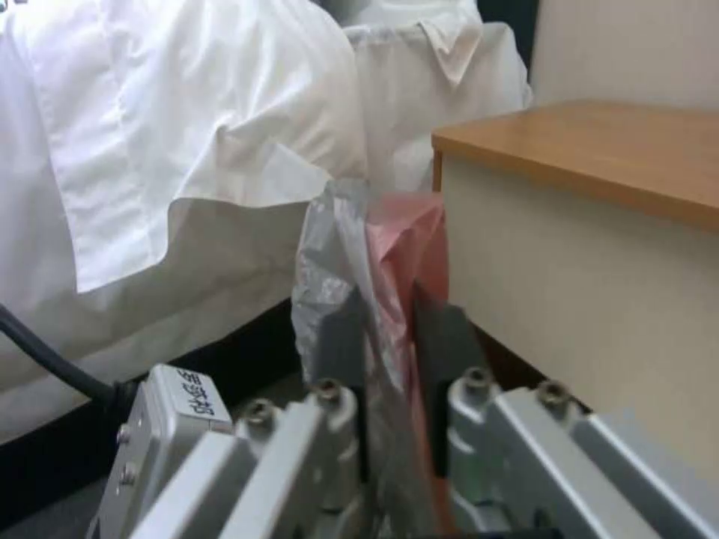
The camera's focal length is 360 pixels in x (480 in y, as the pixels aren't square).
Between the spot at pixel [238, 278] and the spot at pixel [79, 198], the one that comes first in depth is the spot at pixel [79, 198].
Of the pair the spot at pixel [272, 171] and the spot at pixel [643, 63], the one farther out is the spot at pixel [643, 63].
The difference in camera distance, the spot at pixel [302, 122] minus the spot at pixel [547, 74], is -13.4 inches.
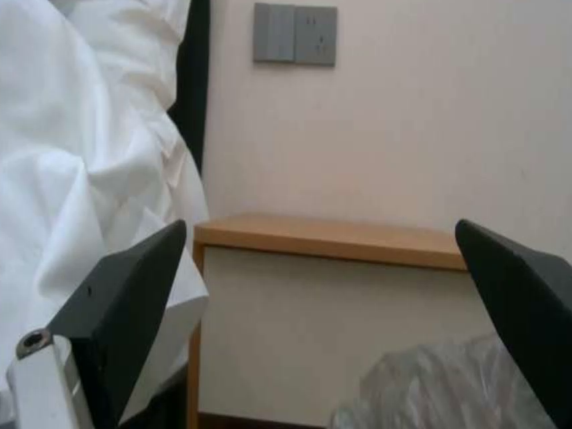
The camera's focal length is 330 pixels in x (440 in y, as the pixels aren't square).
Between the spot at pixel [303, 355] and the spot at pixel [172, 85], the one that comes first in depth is the spot at pixel [303, 355].
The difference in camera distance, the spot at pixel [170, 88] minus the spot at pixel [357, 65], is -4.1 inches.
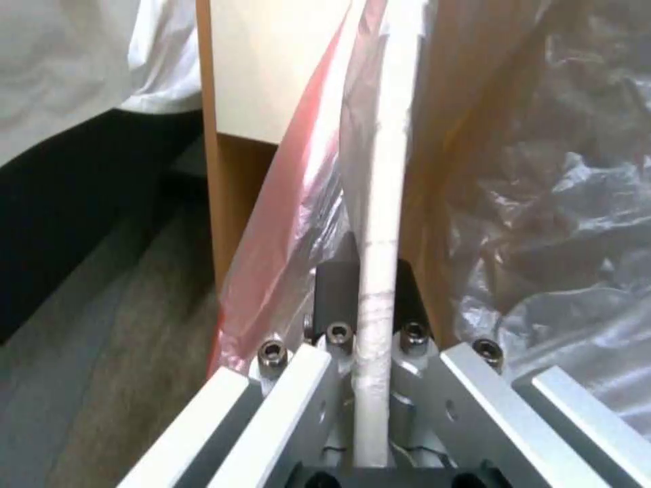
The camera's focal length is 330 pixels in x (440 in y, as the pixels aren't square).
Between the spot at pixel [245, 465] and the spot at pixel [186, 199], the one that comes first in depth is the spot at pixel [245, 465].
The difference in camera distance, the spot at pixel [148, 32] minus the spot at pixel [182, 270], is -10.6 inches.
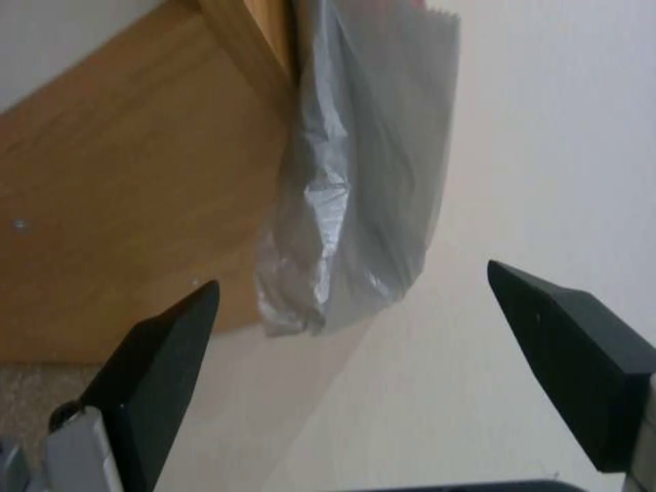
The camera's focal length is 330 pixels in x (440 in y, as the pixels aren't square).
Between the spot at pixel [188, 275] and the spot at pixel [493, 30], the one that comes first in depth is the spot at pixel [188, 275].
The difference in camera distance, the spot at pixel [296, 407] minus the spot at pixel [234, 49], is 11.2 inches.
